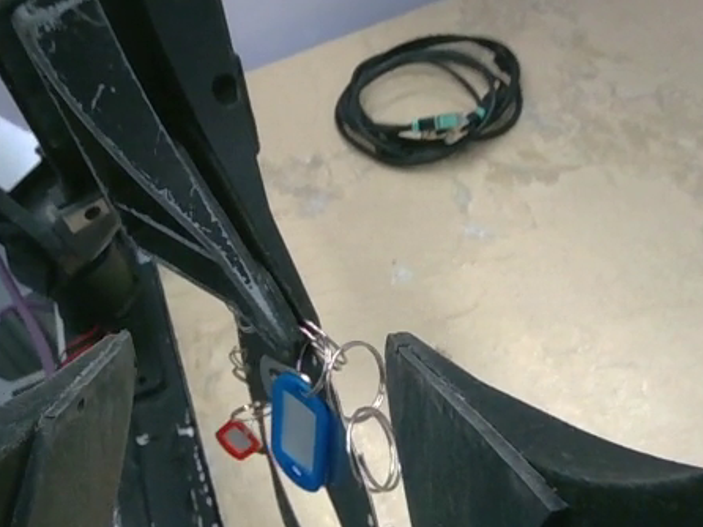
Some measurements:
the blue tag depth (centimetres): 20.4
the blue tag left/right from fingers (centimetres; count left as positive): -1.3
